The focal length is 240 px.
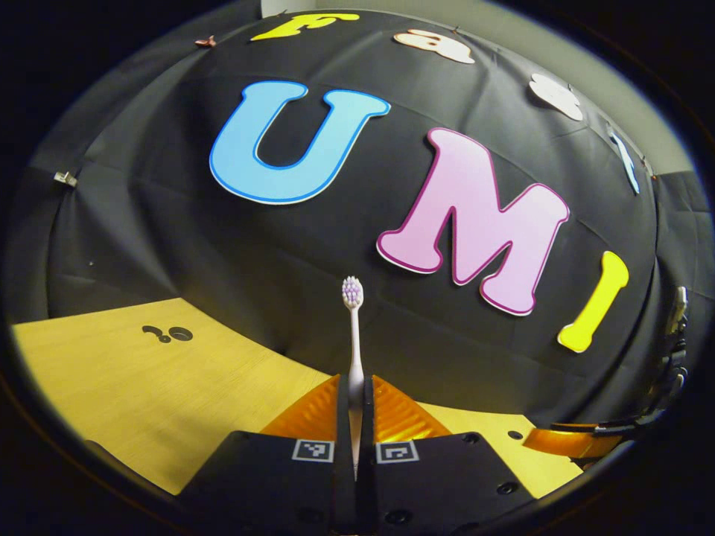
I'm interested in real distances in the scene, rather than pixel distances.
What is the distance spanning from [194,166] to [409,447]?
59.0 cm

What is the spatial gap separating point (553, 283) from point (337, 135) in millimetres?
545

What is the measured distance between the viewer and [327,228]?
406mm

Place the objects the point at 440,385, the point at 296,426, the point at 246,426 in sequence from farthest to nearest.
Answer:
the point at 440,385 → the point at 246,426 → the point at 296,426

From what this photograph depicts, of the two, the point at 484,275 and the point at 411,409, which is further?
the point at 484,275

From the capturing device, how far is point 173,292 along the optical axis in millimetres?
491

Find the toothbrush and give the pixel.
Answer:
[354, 335]

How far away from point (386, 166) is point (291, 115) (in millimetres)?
218

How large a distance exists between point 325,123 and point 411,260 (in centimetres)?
32.2

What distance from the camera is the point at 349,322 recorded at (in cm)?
44.7

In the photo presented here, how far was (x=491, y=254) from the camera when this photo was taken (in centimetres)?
38.7

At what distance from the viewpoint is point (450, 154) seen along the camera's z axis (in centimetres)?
36.2

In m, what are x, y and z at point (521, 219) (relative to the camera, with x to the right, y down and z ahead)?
(0.314, -0.108, 0.371)

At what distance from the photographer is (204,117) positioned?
0.351 metres

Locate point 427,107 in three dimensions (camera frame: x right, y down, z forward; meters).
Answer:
(0.137, -0.359, 0.354)

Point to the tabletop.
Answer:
(167,387)

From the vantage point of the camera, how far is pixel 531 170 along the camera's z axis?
35.8cm

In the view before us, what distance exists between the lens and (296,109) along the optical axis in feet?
1.151
